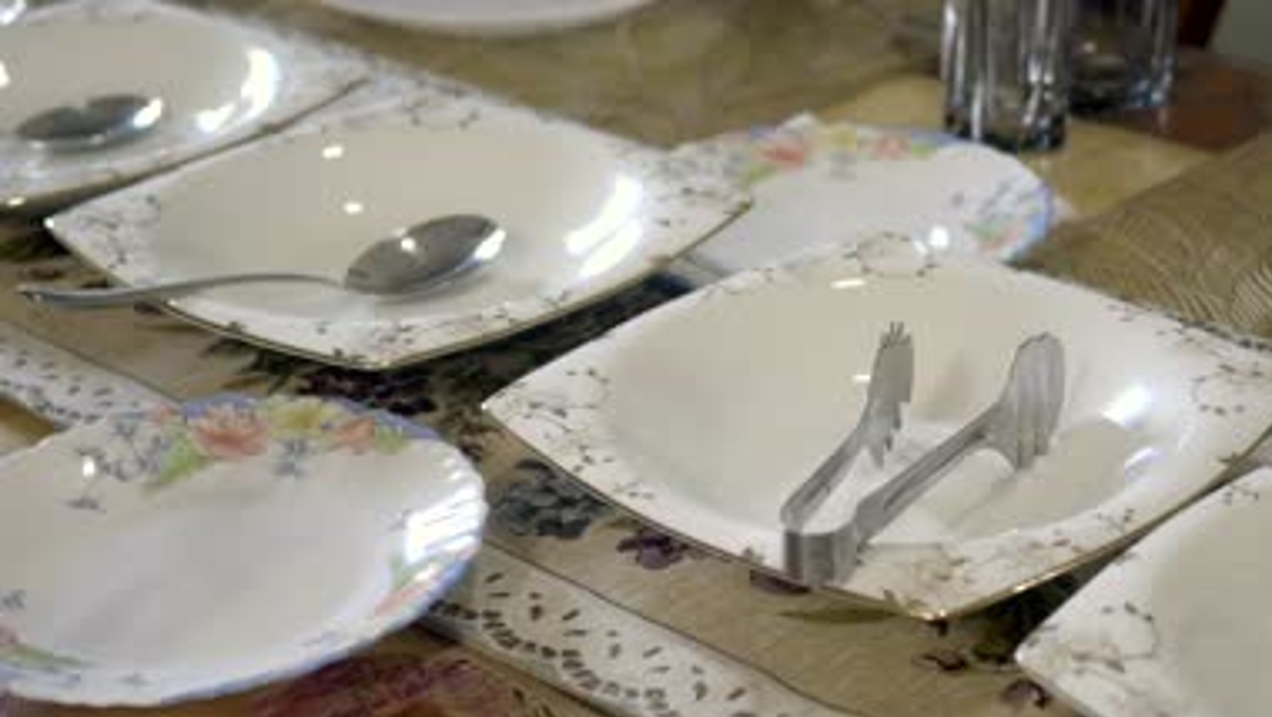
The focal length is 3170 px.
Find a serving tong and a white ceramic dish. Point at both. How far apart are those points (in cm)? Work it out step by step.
Serving tong: pixel (922, 474), depth ≈ 102.8 cm
White ceramic dish: pixel (801, 393), depth ≈ 112.6 cm
Difference across the image ≈ 4.7 cm
Depth difference = 112.6 − 102.8 = 9.8 cm
Distance = √(difference across the image² + depth difference²) = √(4.7² + 9.8²) = 10.9 cm
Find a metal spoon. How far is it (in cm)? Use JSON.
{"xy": [366, 276], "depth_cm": 124.2}
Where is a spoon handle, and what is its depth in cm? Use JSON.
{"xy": [148, 289], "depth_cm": 118.7}
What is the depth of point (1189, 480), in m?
1.005
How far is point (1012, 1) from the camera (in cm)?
138.4
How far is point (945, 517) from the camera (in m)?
1.058
